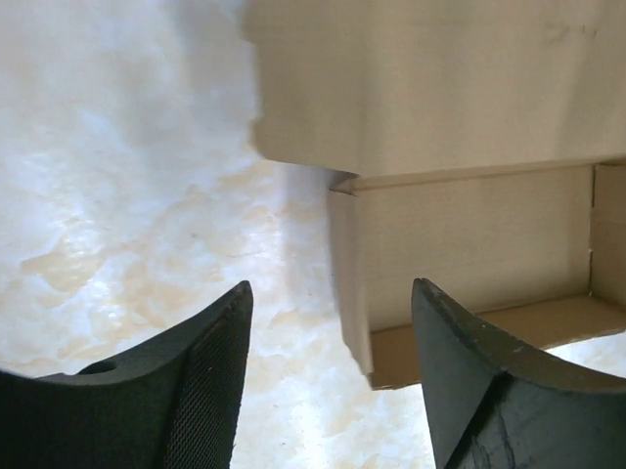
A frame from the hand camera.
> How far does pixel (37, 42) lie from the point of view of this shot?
About 196 mm
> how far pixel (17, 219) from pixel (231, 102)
About 124 mm
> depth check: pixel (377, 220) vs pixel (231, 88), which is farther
Pixel (377, 220)
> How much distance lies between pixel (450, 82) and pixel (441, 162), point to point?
About 34 mm
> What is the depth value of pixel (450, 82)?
About 169 mm
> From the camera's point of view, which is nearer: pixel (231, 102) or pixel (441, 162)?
Pixel (441, 162)
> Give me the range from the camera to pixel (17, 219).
About 220 mm
